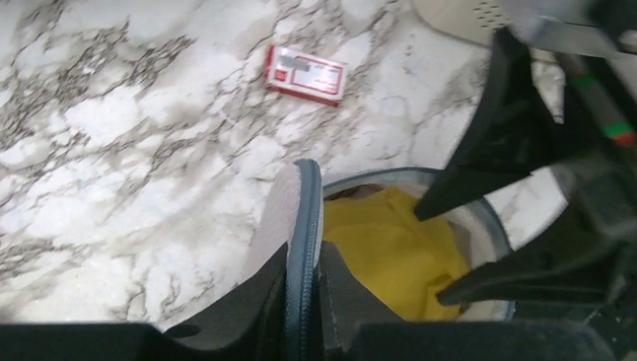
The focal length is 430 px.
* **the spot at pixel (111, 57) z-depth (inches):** 14.4
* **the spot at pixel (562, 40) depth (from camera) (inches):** 4.5
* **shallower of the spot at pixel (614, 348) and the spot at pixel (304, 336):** spot at pixel (304, 336)
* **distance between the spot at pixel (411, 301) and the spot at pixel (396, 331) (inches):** 10.3
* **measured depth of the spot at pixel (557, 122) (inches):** 7.6
